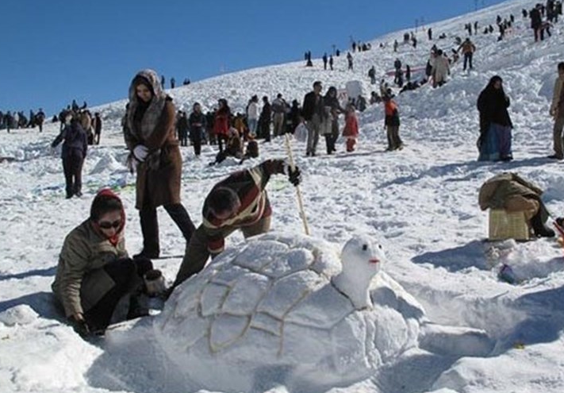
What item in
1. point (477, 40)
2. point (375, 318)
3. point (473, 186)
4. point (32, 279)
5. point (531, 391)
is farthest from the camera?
point (477, 40)

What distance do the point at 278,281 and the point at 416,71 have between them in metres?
42.5

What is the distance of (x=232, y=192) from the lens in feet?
16.4

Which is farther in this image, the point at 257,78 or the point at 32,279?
the point at 257,78

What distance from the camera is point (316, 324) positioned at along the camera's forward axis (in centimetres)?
381

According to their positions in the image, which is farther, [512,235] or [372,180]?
[372,180]

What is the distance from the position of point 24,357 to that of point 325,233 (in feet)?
12.7

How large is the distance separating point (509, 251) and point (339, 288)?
2661 mm

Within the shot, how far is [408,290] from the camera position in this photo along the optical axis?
5139 millimetres

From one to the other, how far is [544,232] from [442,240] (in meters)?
0.93

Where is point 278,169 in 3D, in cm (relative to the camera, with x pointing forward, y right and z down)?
(545, -3, -20)

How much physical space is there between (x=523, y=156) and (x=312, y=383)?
934 cm

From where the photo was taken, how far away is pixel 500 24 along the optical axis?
1894 inches

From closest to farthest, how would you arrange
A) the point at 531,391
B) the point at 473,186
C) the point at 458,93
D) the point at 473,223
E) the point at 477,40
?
1. the point at 531,391
2. the point at 473,223
3. the point at 473,186
4. the point at 458,93
5. the point at 477,40

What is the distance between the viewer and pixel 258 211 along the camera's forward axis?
543 cm

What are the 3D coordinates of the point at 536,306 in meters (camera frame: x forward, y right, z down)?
(4.33, 1.53, 0.66)

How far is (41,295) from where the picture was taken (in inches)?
211

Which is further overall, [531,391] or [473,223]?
[473,223]

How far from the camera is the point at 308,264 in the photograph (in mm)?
4109

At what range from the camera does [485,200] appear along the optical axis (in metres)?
6.58

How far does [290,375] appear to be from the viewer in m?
3.73

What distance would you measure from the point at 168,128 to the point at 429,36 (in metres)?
60.3

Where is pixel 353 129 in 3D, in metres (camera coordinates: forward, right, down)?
(15.64, 1.55, -1.46)
